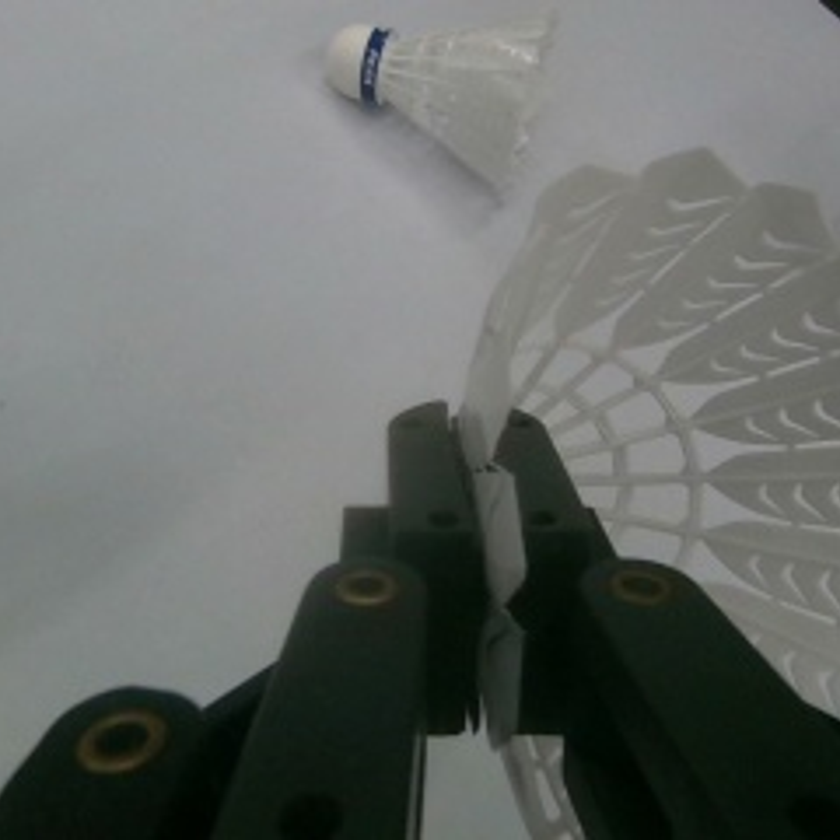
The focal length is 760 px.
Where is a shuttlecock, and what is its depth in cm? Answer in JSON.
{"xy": [460, 78], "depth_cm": 25.7}
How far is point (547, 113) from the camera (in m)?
0.322
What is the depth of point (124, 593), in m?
0.190
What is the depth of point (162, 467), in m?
0.207
